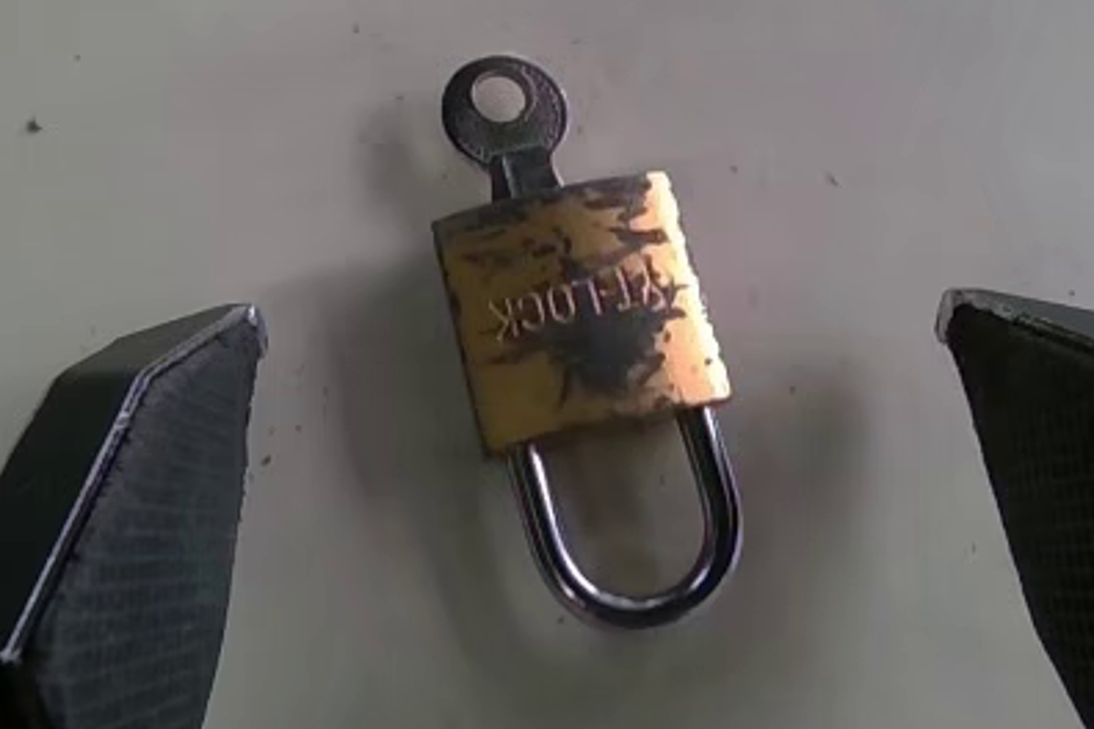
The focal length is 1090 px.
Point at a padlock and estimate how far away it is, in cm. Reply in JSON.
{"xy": [573, 291], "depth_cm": 10.0}
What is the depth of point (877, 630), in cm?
10.1
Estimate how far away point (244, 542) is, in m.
0.103
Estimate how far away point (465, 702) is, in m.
0.099
